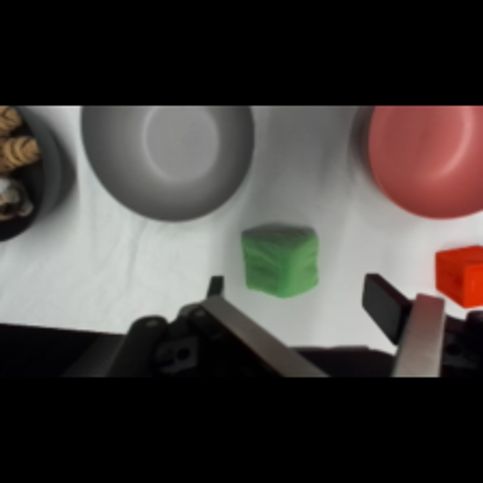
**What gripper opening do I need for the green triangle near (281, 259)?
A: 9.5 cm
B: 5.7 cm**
A: 9.5 cm

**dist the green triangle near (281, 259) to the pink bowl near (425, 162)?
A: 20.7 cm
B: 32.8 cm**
A: 20.7 cm

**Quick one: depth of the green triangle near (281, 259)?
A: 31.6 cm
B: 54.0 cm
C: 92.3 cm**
A: 31.6 cm

